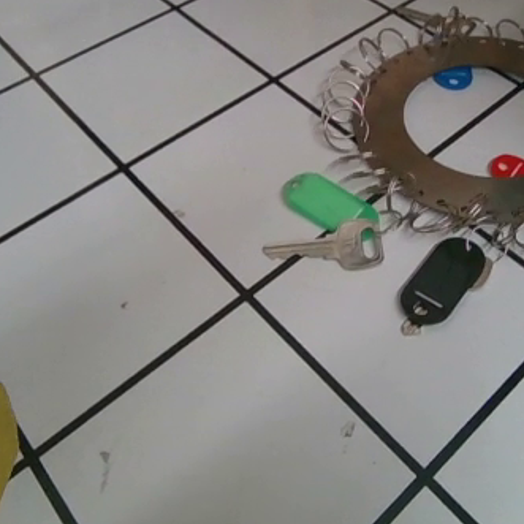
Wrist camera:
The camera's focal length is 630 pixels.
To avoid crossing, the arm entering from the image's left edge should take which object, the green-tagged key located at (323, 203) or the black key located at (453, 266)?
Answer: The green-tagged key.
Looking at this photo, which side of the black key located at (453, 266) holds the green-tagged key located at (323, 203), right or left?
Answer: Left.
